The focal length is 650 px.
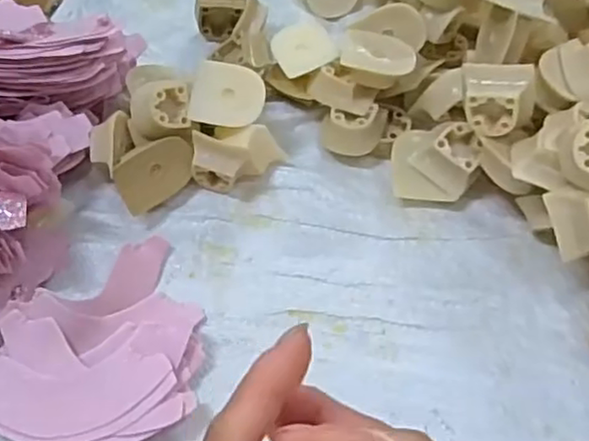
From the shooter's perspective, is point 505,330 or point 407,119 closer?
point 505,330

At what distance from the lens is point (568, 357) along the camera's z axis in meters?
0.43

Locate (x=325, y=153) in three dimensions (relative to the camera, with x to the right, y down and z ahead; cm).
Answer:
(2.1, -5.0, 48.3)

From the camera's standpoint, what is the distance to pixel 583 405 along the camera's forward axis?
1.357ft

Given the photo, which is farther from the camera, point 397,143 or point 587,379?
point 397,143

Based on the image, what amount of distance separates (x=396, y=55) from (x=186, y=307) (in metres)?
0.22

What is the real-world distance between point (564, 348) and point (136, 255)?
264 millimetres

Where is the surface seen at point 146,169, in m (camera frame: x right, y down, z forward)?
(-0.099, -0.034, 0.427)

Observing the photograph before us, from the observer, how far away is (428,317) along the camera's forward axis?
43.3 cm

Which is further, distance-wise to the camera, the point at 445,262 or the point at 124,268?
the point at 445,262

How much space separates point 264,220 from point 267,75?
0.11m

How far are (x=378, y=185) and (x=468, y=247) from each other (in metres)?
0.07

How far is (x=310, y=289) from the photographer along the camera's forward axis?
17.23 inches

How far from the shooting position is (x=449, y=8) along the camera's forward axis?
18.71 inches

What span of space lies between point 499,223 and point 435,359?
11.0 cm

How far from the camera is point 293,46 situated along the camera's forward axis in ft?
1.60

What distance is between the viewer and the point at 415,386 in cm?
41.1

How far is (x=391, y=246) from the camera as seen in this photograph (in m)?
0.45

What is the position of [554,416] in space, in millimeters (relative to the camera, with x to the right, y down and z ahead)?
(141, 107, 408)

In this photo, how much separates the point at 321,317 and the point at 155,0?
0.30 meters

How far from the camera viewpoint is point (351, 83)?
46.2 cm
